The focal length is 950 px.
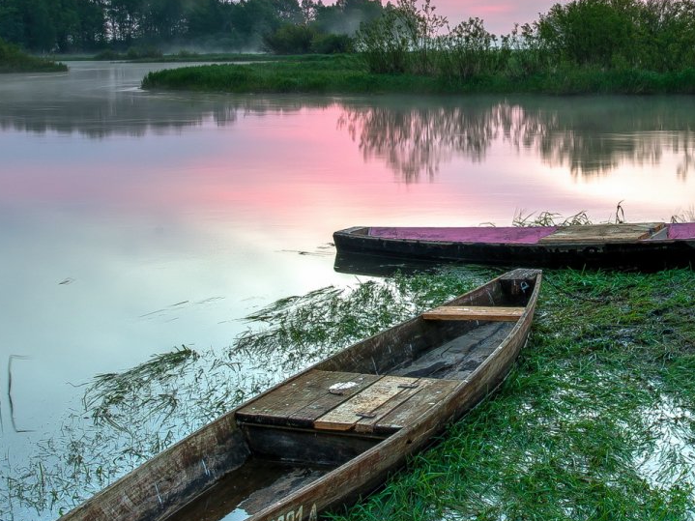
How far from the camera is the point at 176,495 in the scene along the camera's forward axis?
13.5 ft

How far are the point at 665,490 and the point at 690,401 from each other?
112cm

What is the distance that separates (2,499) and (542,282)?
4492 mm

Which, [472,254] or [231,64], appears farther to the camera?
[231,64]

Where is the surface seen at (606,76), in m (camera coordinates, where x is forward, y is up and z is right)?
(30.35, 6.07, 8.58)

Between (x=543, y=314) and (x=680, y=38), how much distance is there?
2682cm

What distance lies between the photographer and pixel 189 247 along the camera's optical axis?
1016 cm

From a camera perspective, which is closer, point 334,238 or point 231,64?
point 334,238

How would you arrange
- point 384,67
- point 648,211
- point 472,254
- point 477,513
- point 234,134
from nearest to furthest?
point 477,513 → point 472,254 → point 648,211 → point 234,134 → point 384,67

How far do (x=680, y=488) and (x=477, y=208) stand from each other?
8.00 m

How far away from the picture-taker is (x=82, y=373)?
641 centimetres

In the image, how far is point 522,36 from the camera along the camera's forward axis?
1280 inches

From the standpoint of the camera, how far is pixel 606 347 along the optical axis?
6.02 m

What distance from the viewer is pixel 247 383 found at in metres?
6.06

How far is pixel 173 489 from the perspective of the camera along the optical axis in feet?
13.5

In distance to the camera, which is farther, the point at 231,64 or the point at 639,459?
the point at 231,64

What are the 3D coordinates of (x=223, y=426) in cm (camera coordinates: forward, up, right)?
(449, -75, -54)

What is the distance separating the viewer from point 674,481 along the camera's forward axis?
13.6 feet

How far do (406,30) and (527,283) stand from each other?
29440 mm

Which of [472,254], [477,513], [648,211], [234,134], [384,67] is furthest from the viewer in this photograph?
[384,67]

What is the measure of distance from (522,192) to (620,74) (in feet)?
63.0

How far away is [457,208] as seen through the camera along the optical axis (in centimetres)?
1192

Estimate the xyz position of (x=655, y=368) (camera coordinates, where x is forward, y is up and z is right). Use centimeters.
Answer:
(557, -65, 186)
